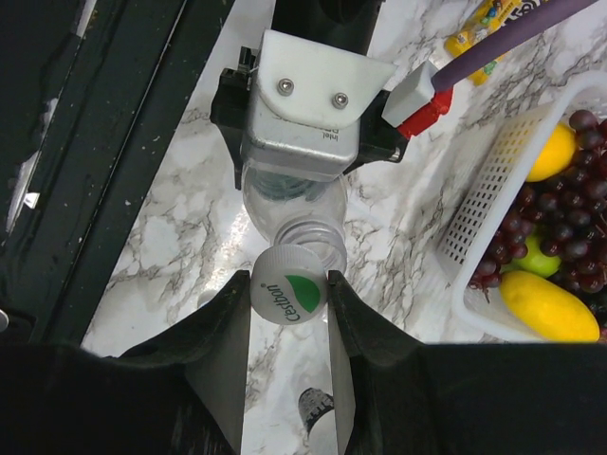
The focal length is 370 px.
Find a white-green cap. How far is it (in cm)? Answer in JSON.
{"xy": [286, 299], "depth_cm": 14.5}
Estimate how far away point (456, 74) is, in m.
0.116
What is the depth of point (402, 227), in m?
0.446
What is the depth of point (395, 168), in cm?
42.3
